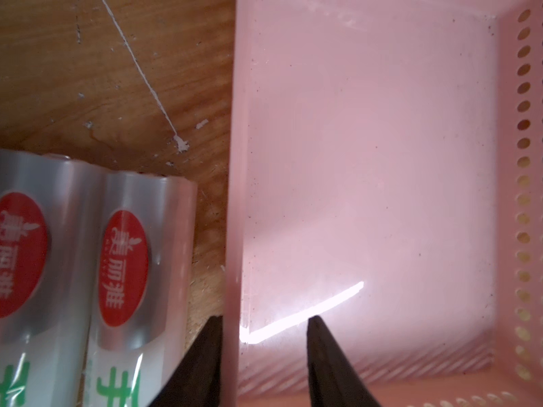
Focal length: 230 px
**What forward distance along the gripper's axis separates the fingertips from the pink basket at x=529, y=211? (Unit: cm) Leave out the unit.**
9.5

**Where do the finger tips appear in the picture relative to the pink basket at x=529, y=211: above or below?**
below

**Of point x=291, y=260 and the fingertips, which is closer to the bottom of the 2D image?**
the fingertips

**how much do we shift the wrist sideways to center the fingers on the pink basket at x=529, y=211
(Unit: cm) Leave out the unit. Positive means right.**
21.5

